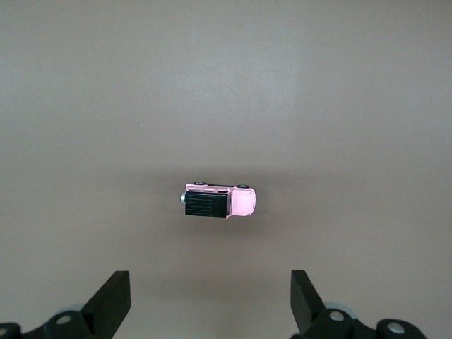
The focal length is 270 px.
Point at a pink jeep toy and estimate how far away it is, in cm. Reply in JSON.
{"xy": [205, 199], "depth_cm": 45.4}
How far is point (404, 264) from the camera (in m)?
0.531
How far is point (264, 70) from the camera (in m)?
0.474
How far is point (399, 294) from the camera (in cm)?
54.1
